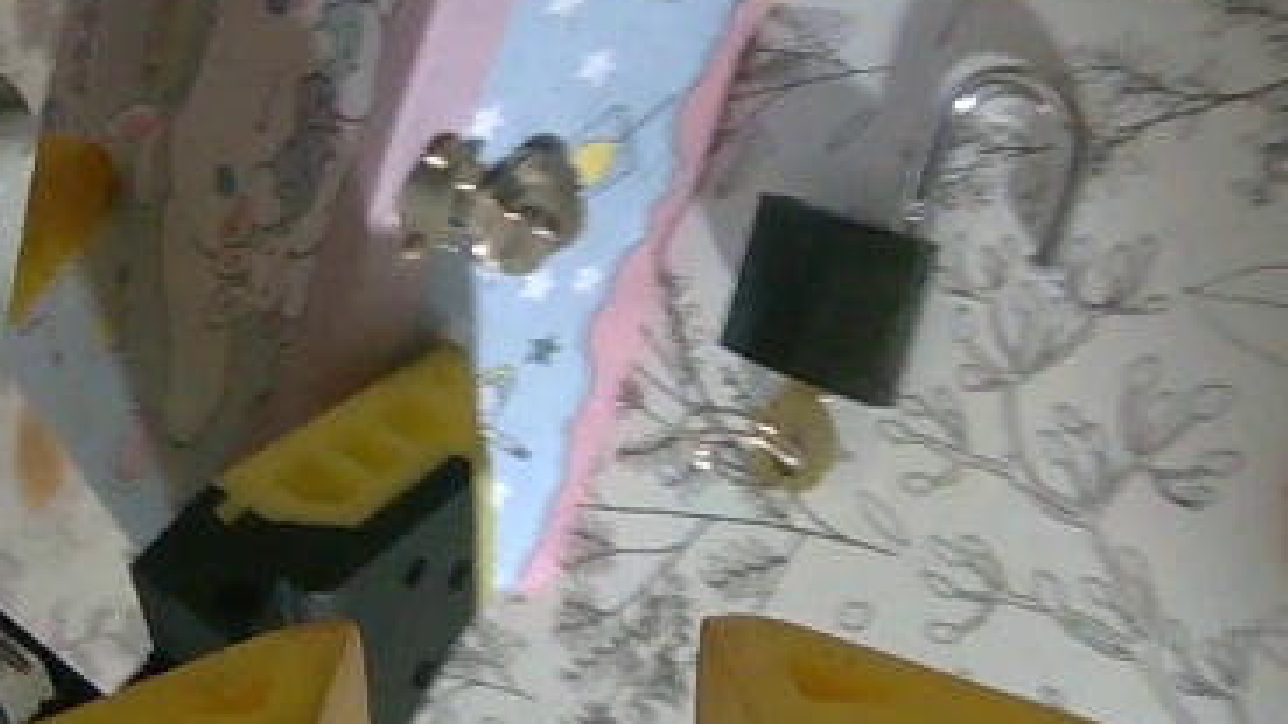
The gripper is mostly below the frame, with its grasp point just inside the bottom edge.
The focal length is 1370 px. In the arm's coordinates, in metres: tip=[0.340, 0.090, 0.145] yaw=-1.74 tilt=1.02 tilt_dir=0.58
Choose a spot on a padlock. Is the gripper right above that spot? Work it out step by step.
Padlock: at (827, 302)
Where the gripper would land: (1281, 580)
Offset right in the picture ≈ -0.059 m
Offset up in the picture ≈ 0.043 m
Picture right, in the arm's axes = (cos(yaw), sin(yaw)) = (cos(-1.74), sin(-1.74)) = (-0.168, -0.986)
Picture up, in the arm's axes = (-sin(yaw), cos(yaw)) = (0.986, -0.168)
Move = offset right × picture right + offset up × picture up = -0.059 × (-0.168, -0.986) + 0.043 × (0.986, -0.168) = (0.052, 0.051) m
Goal = tip + move = (0.340, 0.090) + (0.052, 0.051) = (0.392, 0.141) m
Distance to move = √(0.052² + 0.051²) = 0.073 m
Lined up (within 0.02 m)? 0.073 ≥ 0.02, so no
